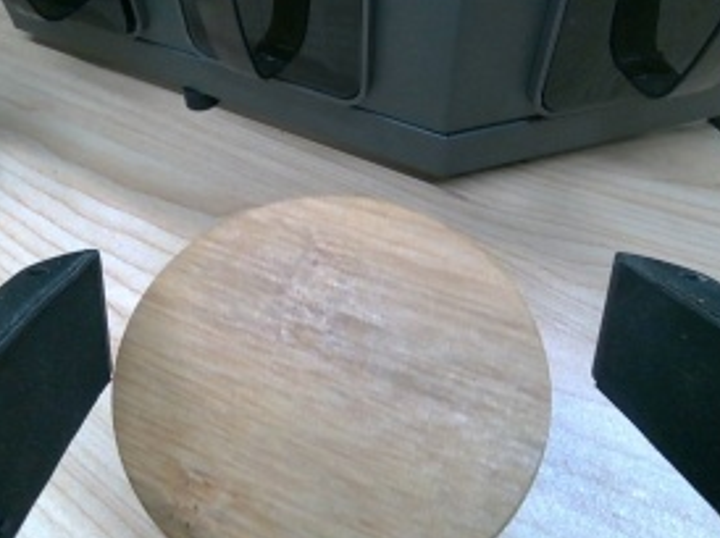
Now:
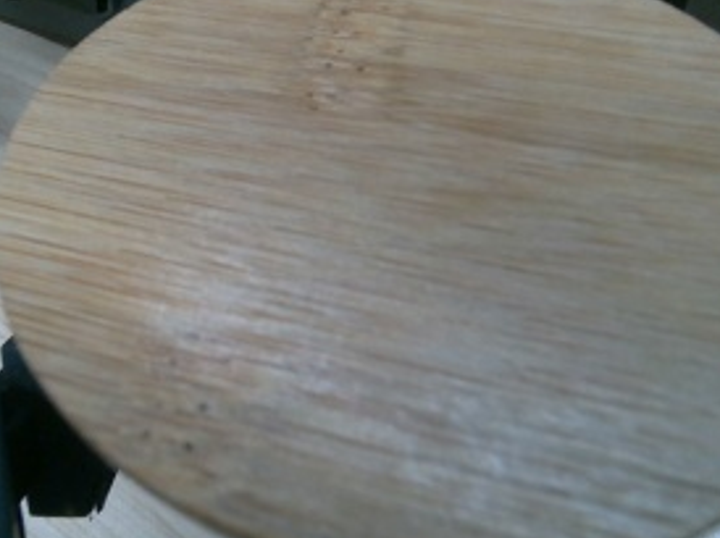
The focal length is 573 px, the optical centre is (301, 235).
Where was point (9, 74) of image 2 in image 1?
[46, 91]
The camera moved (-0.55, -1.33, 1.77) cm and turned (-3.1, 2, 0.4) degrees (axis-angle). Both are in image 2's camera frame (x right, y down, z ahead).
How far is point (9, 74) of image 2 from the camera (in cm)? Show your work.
Same point in image 1: (46, 91)
Lens distortion: small
Without the rotation = (46, 91) rotated by (3.1, -2, -0.4) degrees = (16, 57)
Disparity in y = 57 - 74 = -17 px
Pixels from centre = 57 - 235 = -178 px
Depth = (focal length * move down - pixels from centre * move ahead) / disparity = (573 * (-1.33) - (-178) * 1.77) / (-17) = (-762.09 - (-315.06)) / (-17) = -447.03 / (-17) = 26.3 cm
